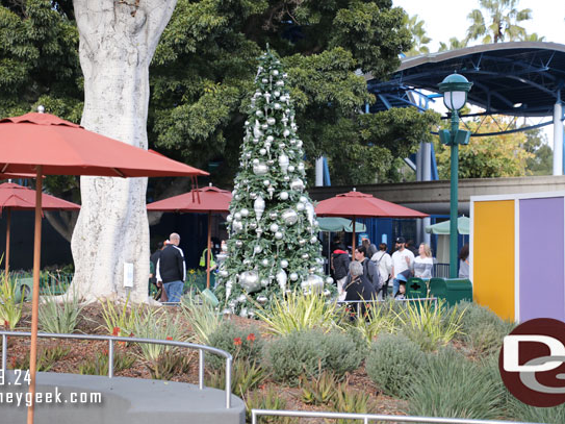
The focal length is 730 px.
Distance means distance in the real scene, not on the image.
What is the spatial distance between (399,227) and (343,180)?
11207mm

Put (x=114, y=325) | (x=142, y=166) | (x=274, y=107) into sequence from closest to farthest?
1. (x=142, y=166)
2. (x=114, y=325)
3. (x=274, y=107)

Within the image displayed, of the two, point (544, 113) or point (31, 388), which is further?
point (544, 113)

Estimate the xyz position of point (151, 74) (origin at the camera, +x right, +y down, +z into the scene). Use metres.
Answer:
(-3.37, -3.53, 18.89)

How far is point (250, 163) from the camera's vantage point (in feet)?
34.7

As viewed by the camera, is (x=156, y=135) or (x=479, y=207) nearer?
(x=479, y=207)

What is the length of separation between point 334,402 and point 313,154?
1411cm

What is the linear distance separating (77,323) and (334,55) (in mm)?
12677

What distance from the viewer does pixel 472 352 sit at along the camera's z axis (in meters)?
8.58

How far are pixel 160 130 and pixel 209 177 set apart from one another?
13.3 feet

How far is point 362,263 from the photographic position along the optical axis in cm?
1331

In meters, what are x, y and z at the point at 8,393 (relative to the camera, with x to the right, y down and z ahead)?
(-2.23, 1.47, 5.97)

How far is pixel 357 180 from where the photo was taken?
40659mm

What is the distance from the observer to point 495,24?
2316 inches

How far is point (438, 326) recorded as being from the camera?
8720mm

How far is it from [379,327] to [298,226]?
2.12 meters

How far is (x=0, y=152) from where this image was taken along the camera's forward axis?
16.2 feet

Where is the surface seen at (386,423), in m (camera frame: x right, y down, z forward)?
(0.80, 1.63, 5.67)

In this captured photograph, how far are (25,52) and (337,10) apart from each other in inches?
335

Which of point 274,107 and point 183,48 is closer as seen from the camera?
point 274,107

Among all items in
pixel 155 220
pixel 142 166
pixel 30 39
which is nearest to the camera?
pixel 142 166

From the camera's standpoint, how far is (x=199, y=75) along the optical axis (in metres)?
18.9

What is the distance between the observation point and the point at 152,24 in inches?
434
